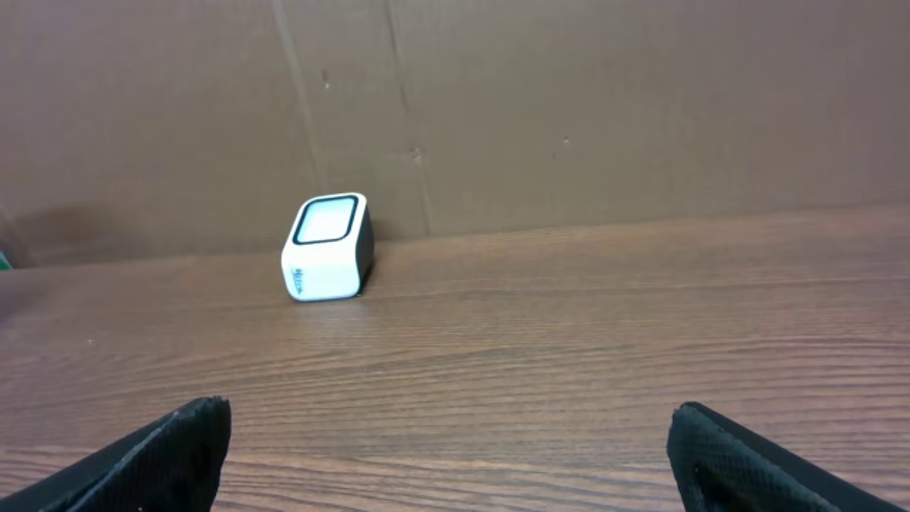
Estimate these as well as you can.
Work out how far the gripper fingertips are from the white barcode scanner. Answer: about 436 mm
